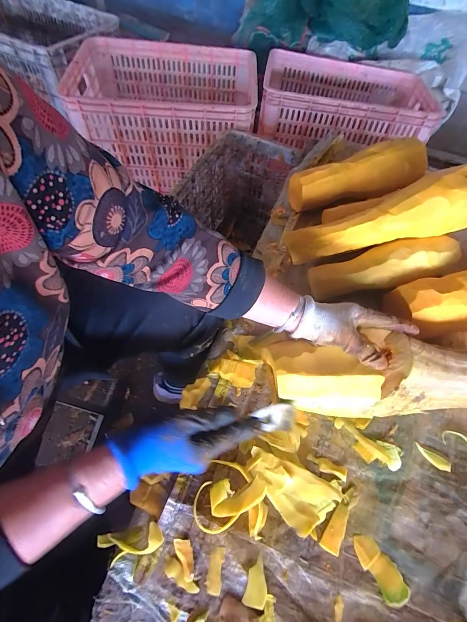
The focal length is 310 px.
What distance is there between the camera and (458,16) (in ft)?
3.853

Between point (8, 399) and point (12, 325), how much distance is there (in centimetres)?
6.4

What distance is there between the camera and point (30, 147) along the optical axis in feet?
0.660

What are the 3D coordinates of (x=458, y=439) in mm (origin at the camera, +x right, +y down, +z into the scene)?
(340, 196, 453)

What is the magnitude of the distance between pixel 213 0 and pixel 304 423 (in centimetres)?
191.7

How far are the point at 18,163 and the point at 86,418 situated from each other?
2.294 feet

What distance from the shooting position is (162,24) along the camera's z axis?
1.533 metres

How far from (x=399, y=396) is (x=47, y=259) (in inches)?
16.23

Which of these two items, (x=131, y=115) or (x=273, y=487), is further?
(x=131, y=115)

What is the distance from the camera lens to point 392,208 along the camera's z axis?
49.8cm

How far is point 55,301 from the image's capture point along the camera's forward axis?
294mm

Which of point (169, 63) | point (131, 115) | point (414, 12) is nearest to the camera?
point (131, 115)

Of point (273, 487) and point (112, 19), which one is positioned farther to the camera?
point (112, 19)

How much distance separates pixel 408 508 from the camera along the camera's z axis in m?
0.411

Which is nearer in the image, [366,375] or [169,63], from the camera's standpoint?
[366,375]

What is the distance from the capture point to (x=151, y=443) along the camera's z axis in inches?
12.67

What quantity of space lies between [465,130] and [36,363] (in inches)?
70.98

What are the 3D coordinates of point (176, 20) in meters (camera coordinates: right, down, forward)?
(-0.276, -1.411, 1.532)

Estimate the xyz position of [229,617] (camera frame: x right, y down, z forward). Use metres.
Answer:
(-0.005, 0.362, 0.349)

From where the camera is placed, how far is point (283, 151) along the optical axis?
0.810m

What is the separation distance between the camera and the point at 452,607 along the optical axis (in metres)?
0.356

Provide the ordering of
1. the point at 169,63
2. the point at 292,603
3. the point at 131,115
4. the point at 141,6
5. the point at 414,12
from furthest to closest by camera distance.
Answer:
1. the point at 141,6
2. the point at 414,12
3. the point at 169,63
4. the point at 131,115
5. the point at 292,603

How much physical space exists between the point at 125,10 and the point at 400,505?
2.297 metres
